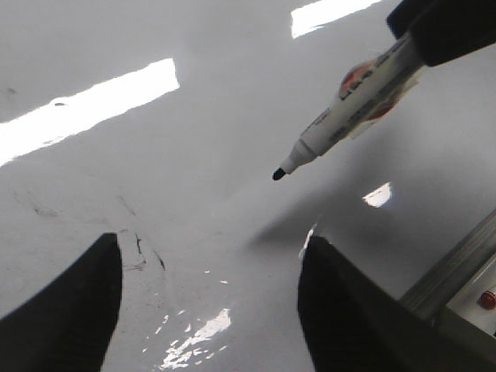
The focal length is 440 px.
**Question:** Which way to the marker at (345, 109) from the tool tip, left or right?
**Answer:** right

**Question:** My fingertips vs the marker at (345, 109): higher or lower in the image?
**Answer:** Lower

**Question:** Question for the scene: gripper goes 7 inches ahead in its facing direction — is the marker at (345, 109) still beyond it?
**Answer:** No

